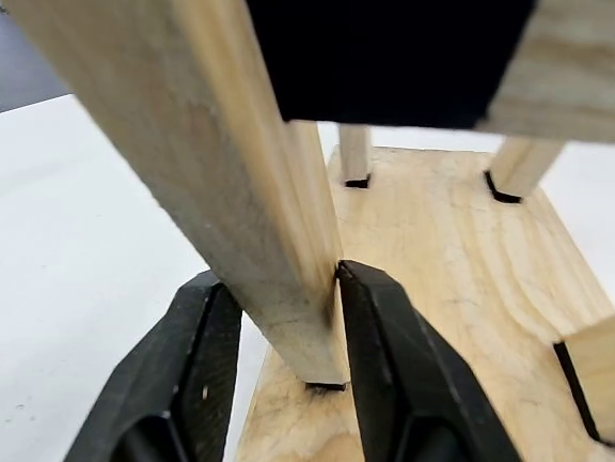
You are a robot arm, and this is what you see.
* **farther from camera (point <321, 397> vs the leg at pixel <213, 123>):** point <321, 397>
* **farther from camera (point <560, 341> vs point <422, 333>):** point <560, 341>
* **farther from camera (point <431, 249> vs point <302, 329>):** point <431, 249>
